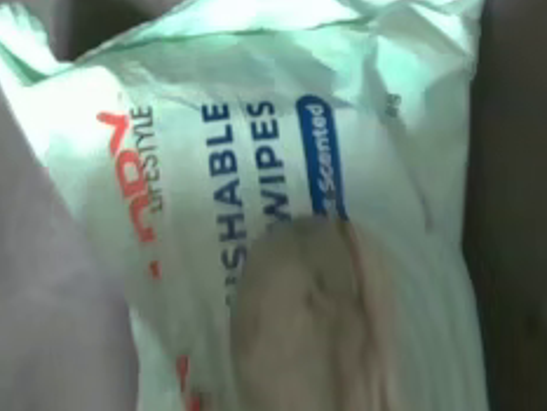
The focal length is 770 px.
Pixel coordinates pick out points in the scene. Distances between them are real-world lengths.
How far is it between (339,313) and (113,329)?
5.9 centimetres

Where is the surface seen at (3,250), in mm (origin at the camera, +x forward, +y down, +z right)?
(140, 7, -47)

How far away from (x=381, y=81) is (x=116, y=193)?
42mm

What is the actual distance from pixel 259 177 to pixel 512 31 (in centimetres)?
6.2

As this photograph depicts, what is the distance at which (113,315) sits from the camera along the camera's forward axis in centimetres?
14.5

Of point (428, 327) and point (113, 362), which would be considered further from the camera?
point (113, 362)

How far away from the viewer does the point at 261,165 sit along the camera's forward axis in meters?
0.104

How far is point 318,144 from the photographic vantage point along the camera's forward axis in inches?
4.11

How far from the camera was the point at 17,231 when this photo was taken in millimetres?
139

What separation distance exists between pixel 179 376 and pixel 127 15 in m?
0.061

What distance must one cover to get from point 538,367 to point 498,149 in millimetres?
47

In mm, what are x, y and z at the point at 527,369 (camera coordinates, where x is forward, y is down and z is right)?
(155, 34, 52)

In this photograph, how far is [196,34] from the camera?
116mm

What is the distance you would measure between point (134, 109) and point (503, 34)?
0.070 m

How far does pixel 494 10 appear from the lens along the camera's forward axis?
0.436 ft

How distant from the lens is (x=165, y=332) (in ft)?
0.344

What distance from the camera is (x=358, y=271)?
0.103 meters

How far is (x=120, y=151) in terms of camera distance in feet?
0.347

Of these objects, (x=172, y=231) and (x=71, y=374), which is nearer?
(x=172, y=231)

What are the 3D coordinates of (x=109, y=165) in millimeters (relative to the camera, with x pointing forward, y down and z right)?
(107, -6, -22)

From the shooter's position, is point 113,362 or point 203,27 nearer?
point 203,27
